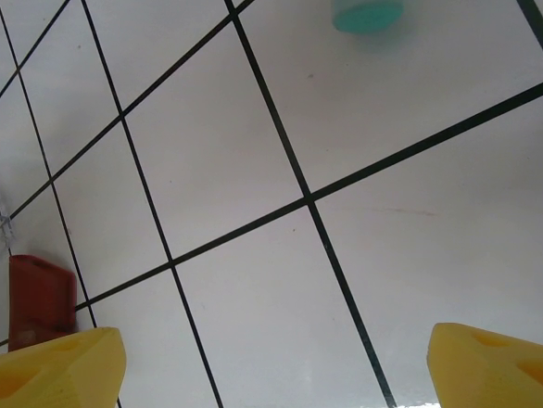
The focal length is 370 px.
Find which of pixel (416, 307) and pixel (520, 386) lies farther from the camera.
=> Pixel (416, 307).
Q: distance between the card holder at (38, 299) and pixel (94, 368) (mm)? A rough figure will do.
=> 255 millimeters.
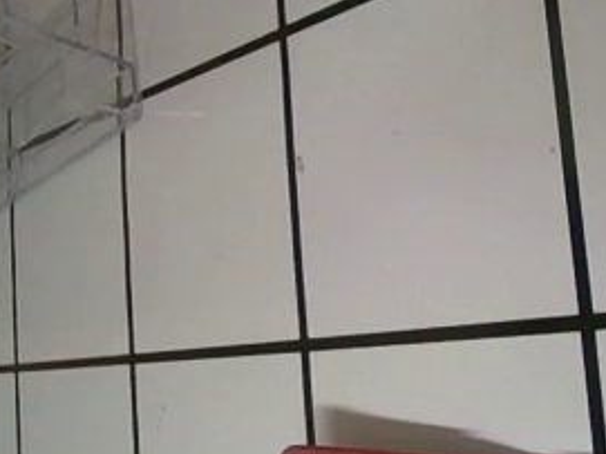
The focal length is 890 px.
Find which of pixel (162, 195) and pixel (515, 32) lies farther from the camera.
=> Pixel (162, 195).
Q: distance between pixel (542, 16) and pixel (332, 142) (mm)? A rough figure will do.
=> 79 millimeters.
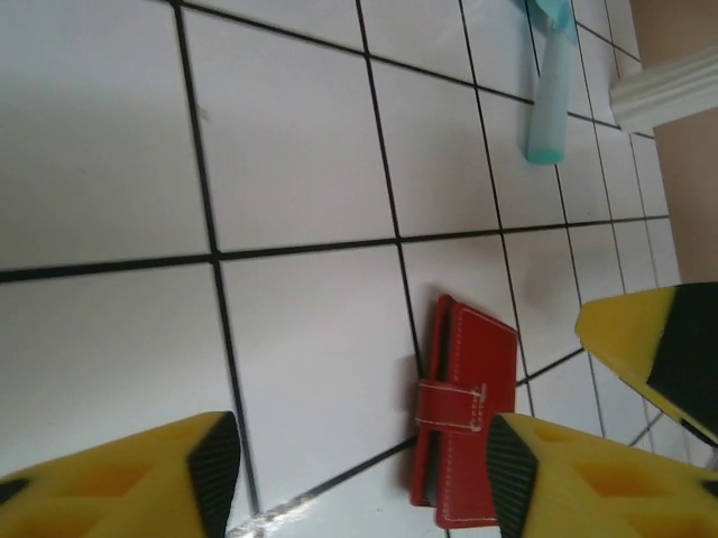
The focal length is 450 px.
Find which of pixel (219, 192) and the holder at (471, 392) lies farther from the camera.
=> The holder at (471, 392).
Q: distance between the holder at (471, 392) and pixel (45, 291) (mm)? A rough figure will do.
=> 183 millimeters.
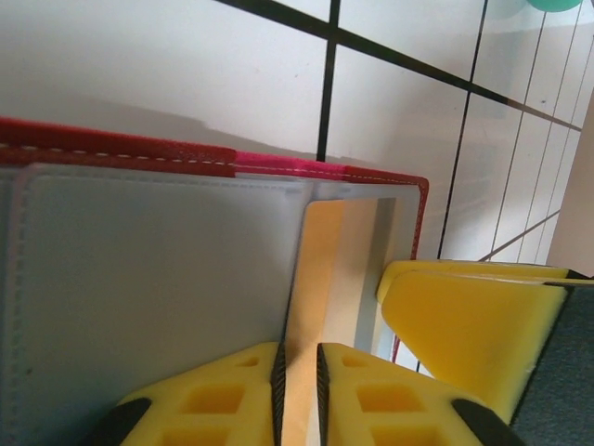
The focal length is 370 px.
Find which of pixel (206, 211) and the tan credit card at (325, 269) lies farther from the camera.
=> The tan credit card at (325, 269).
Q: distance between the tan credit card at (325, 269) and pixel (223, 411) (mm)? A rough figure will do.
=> 48 millimeters.
